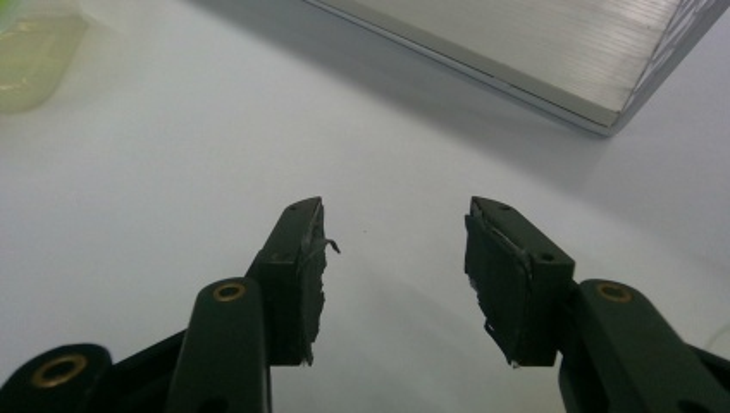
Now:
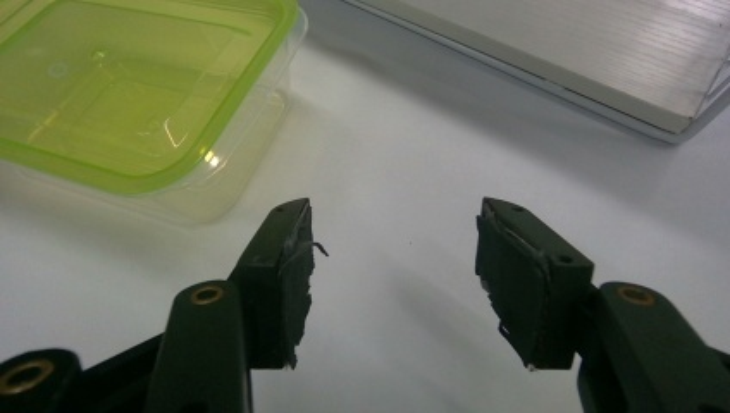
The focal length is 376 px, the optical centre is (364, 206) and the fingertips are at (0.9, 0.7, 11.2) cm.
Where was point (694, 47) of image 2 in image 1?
[625, 47]
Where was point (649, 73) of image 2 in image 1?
[584, 71]
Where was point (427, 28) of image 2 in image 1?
[381, 26]
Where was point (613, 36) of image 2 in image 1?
[554, 37]
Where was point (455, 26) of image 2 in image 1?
[408, 26]
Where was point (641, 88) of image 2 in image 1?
[576, 85]
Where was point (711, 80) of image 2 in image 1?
[638, 77]
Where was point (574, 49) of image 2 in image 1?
[519, 48]
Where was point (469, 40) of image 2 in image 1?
[422, 39]
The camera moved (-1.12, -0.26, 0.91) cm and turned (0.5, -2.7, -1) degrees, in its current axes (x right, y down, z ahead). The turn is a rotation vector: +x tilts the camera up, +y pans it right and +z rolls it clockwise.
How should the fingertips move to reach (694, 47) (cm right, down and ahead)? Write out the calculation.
In image 1: (625, 47)
Lens distortion: small
Corrected for the turn = (625, 47) rotated by (-0.5, 2.7, 1) degrees = (654, 50)
Shift in x = 654 - 694 = -40 px
Pixels from centre = 654 - 364 = 290 px
Depth = (focal length * move right - pixels from centre * move ahead) / shift = (376 * (-1.12) - 290 * 0.91) / (-40) = (-421.12 - 263.9) / (-40) = -685.02 / (-40) = 17.1 cm
Right of the camera ~ 15.2 cm
Down from the camera ~ -7.3 cm
Offset = (right, down, depth) - fingertips = (15.2, -7.3, 17.1) - (0.9, 0.7, 11.2) = (14.3, -8.0, 5.9) cm
Would closing now pinch that exact spot? no
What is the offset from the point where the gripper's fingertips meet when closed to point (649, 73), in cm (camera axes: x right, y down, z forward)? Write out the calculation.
In image 1: (584, 71)
Lens distortion: small
Corrected for the turn = (584, 71) rotated by (-0.5, 2.7, 1) degrees = (610, 75)
Shift in x = 610 - 649 = -39 px
Pixels from centre = 610 - 364 = 246 px
Depth = (focal length * move right - pixels from centre * move ahead) / shift = (376 * (-1.12) - 246 * 0.91) / (-39) = (-421.12 - 223.86) / (-39) = -644.98 / (-39) = 16.5 cm
Right of the camera ~ 12.7 cm
Down from the camera ~ -5.9 cm
Offset = (right, down, depth) - fingertips = (12.7, -5.9, 16.5) - (0.9, 0.7, 11.2) = (11.8, -6.6, 5.3) cm
Would closing now pinch that exact spot? no
